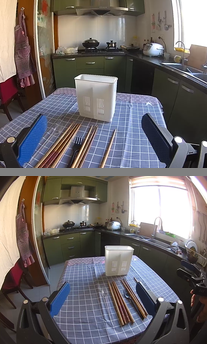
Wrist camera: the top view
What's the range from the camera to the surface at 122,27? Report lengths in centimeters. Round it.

224

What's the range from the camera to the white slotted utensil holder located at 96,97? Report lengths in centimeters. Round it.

38

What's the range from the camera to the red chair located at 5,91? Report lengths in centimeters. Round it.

100

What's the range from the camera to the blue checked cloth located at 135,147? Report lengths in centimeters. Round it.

29

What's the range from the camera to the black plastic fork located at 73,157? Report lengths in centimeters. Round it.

25

